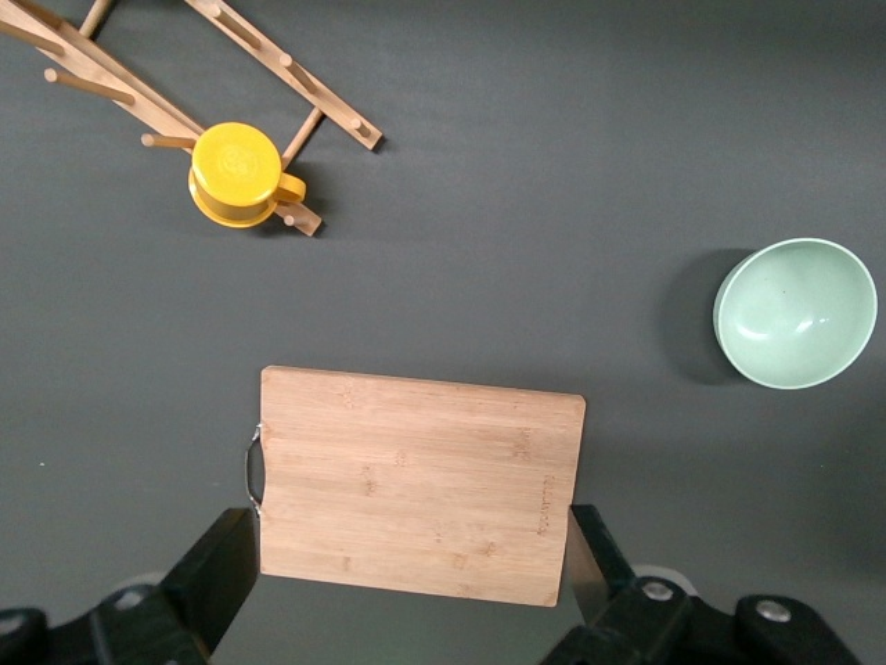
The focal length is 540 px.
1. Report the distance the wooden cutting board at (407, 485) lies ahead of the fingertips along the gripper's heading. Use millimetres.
389 mm
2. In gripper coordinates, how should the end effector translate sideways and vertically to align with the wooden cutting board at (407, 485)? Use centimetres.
left 3.2 cm and down 12.7 cm
